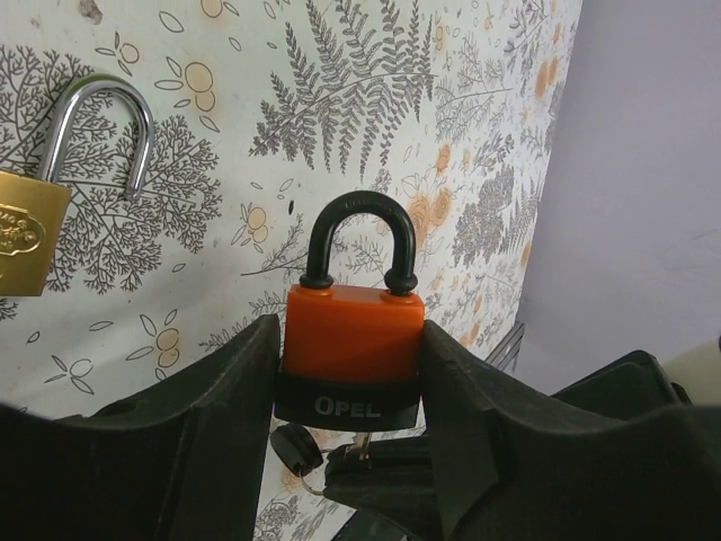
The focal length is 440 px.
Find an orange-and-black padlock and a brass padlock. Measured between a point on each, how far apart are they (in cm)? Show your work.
Orange-and-black padlock: at (349, 371), depth ≈ 13.1 cm
Brass padlock: at (34, 203), depth ≈ 11.1 cm
Offset in the image plane ≈ 9.2 cm
Depth offset = 13.1 - 11.1 = 2.0 cm
Distance = √(offset in the image plane² + depth offset²) = √(9.2² + 2.0²) = 9.4 cm
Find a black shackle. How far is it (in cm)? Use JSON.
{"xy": [401, 281], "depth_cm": 13.2}
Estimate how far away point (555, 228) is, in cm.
64.4
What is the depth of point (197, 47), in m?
0.147
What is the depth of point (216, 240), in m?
0.175
